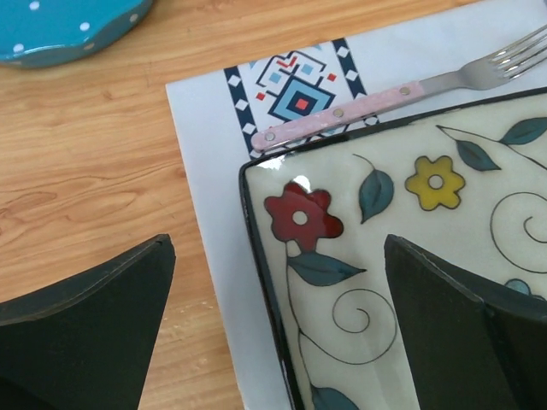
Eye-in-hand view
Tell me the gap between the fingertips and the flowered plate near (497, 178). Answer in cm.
The gap is 14.8 centimetres.
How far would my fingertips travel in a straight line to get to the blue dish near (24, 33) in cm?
Estimated at 25.6 centimetres.
